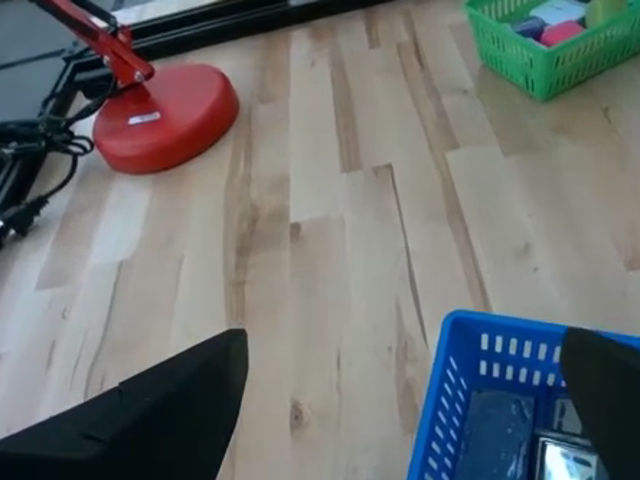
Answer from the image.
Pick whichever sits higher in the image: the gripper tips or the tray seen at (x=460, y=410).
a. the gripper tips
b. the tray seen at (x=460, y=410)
a
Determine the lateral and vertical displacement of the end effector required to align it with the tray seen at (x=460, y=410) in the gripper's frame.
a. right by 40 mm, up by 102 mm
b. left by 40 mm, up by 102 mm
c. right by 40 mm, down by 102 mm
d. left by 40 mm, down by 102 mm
c
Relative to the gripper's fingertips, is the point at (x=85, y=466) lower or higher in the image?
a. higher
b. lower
b
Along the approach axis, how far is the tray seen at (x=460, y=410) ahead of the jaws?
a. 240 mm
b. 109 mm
b
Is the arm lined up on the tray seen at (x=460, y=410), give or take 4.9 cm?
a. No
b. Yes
a
